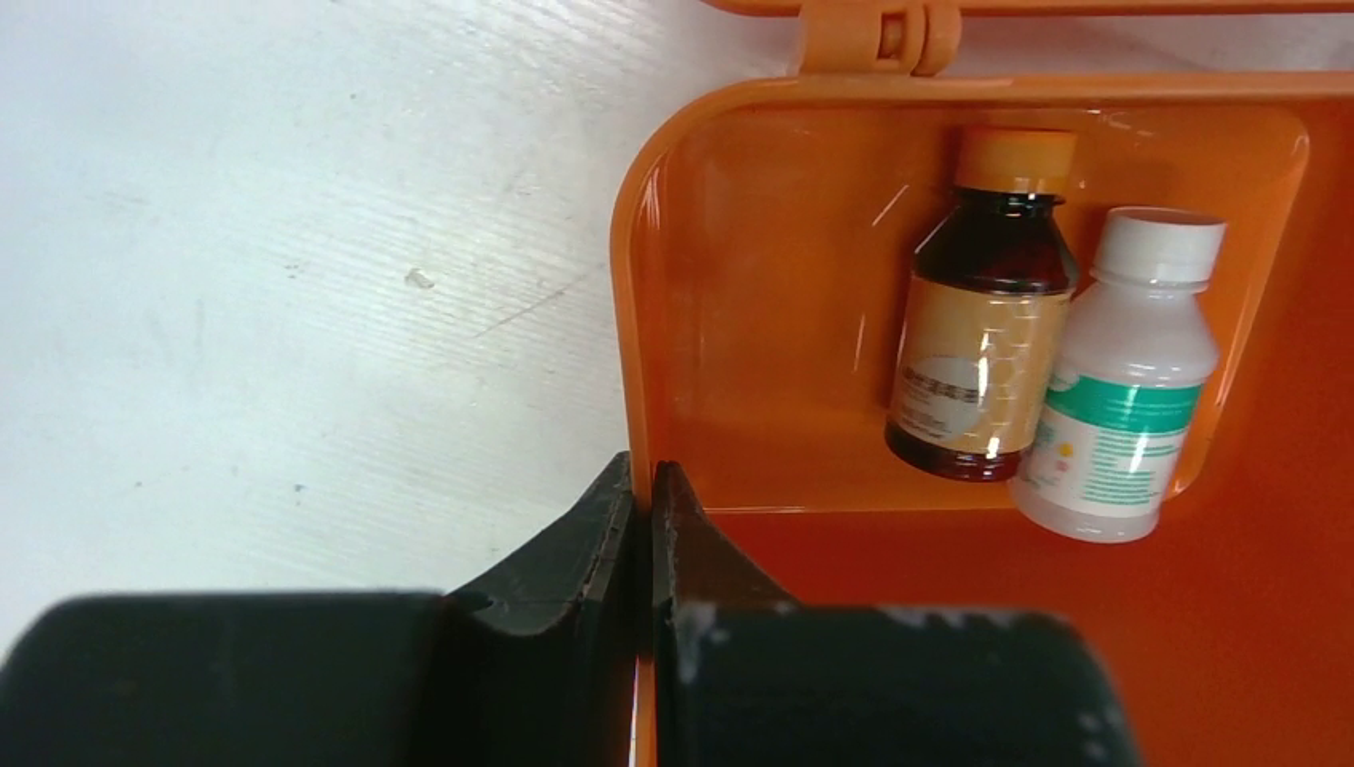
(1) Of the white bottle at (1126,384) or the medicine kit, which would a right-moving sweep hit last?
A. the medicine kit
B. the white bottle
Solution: B
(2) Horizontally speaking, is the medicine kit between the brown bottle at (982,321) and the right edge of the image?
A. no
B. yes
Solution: A
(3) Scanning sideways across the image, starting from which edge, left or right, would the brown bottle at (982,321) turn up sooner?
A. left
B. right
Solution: B
